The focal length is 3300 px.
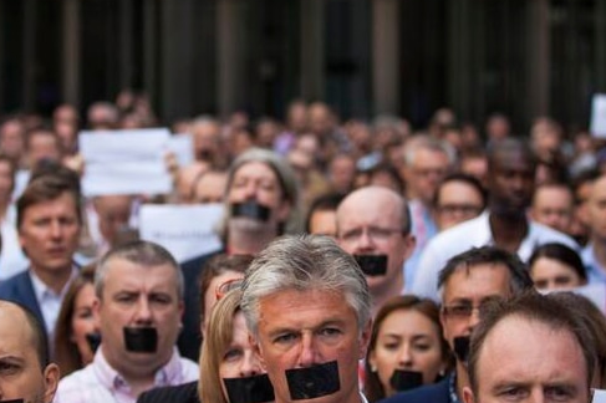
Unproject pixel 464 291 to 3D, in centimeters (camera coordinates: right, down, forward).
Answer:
(60, 34, 1231)

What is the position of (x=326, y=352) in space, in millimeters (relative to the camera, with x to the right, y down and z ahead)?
(60, 386, 8451)

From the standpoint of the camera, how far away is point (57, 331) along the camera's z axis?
14590 millimetres

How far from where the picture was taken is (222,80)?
5264 cm

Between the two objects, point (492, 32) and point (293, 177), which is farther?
point (492, 32)

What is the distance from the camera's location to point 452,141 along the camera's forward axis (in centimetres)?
3525

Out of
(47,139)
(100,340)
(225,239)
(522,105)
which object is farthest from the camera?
(522,105)

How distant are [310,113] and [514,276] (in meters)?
28.1

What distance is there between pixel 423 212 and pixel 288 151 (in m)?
9.07

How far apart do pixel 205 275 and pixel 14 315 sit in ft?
11.4

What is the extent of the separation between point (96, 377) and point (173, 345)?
0.41 metres

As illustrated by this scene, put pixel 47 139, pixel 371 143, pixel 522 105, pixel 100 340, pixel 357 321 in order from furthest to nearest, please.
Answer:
pixel 522 105 > pixel 371 143 > pixel 47 139 > pixel 100 340 > pixel 357 321

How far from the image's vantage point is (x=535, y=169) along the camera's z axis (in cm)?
2168

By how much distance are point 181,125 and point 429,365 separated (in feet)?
73.6

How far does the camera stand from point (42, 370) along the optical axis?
9.35 m

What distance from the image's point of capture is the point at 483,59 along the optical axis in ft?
173

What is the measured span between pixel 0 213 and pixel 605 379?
440 inches

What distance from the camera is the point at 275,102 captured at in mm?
52879

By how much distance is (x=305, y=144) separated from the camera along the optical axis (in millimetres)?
29502

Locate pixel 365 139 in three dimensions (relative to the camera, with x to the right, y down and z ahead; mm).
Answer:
(682, -675, 36191)

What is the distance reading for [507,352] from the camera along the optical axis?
352 inches

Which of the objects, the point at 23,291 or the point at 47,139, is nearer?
the point at 23,291

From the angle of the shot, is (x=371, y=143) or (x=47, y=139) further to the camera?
(x=371, y=143)
